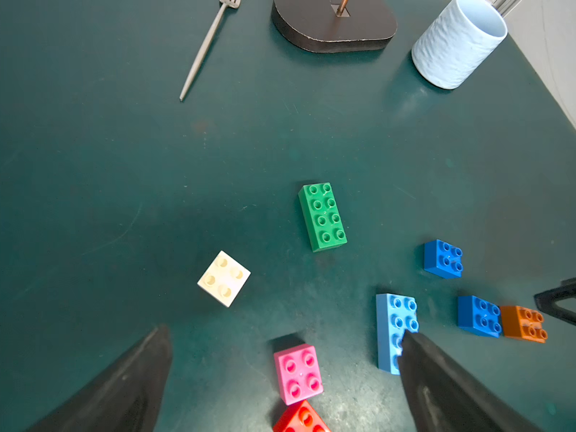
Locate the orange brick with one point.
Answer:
(523,323)

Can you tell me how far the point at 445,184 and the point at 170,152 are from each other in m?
0.342

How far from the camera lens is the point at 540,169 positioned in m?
0.394

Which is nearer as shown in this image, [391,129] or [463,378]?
[463,378]

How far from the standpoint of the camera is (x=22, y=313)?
0.575ft

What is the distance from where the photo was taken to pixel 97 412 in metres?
0.062

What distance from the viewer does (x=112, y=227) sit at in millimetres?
208

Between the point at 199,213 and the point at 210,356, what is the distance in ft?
0.381

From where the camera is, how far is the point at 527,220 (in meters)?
0.345

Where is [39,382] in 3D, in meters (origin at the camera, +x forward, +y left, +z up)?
(0.166, 0.171, -0.107)

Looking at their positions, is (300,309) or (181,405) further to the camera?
(300,309)

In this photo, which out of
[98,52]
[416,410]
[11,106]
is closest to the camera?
[416,410]

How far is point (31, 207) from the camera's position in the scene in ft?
0.645

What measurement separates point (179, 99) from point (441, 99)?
391mm

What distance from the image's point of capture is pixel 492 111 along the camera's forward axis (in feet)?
1.357

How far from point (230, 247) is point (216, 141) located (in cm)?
11.0

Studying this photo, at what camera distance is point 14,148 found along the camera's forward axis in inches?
8.12

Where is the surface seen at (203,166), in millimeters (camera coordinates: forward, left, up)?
(247, 87, 48)
